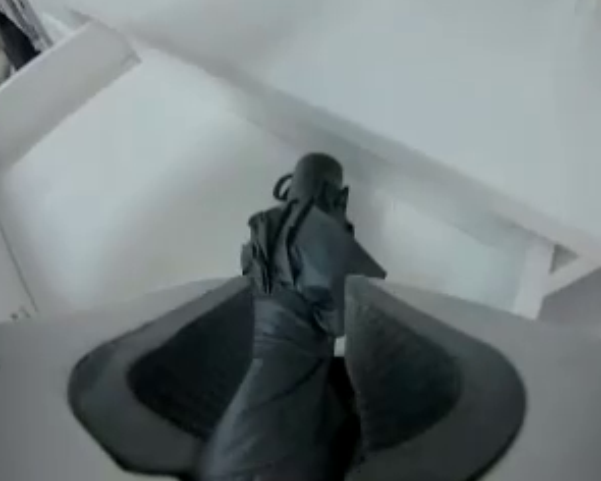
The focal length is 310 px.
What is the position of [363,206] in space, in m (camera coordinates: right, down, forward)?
(0.054, -0.027, 0.262)

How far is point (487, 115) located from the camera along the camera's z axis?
0.453ft

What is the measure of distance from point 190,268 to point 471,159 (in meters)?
0.217

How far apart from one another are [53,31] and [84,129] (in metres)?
0.396

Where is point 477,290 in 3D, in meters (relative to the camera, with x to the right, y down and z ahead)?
(0.132, 0.044, 0.226)

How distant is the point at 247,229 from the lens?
26.0 centimetres

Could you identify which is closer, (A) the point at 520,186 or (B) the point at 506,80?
(A) the point at 520,186

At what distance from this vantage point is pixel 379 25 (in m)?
0.173

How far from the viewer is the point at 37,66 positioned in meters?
0.278

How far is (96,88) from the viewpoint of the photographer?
1.138 ft

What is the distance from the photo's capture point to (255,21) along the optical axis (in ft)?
0.618

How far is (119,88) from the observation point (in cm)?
35.2

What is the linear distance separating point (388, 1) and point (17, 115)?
0.464 m

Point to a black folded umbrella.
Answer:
[286, 426]

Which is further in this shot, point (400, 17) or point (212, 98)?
point (212, 98)

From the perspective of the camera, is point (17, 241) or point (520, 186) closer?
point (520, 186)

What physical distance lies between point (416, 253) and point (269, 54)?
187 millimetres

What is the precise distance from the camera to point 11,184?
0.303 meters
